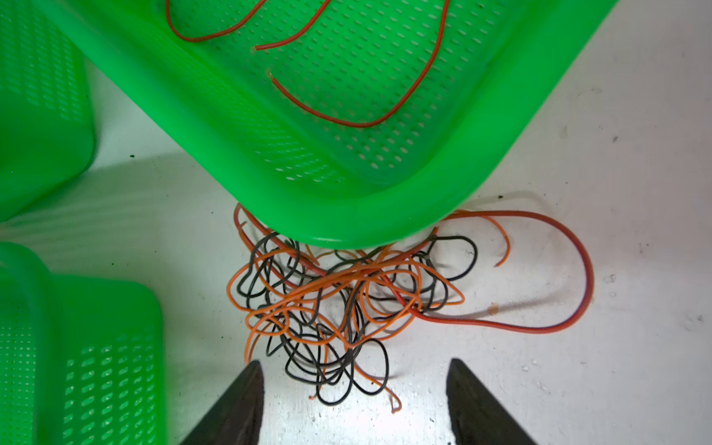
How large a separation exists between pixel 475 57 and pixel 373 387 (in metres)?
0.219

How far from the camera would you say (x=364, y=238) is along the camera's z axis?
0.103 meters

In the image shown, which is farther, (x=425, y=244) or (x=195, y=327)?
(x=195, y=327)

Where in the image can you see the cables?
[334, 305]

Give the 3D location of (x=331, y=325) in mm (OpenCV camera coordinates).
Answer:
(-18, 69, 200)

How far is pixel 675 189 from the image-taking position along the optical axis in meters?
0.155

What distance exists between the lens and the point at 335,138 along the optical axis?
206 millimetres

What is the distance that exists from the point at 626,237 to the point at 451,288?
0.099 meters

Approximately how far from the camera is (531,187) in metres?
0.173

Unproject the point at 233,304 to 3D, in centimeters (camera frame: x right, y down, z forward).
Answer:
(-10.1, 6.3, 22.7)

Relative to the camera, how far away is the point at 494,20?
0.592 ft

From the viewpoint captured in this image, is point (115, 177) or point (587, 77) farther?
point (115, 177)

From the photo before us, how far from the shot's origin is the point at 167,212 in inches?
9.90

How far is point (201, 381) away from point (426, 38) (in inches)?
11.98

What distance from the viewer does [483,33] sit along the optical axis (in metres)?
0.182

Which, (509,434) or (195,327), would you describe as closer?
(509,434)

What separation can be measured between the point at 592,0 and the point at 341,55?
0.158m

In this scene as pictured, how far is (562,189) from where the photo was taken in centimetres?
16.9
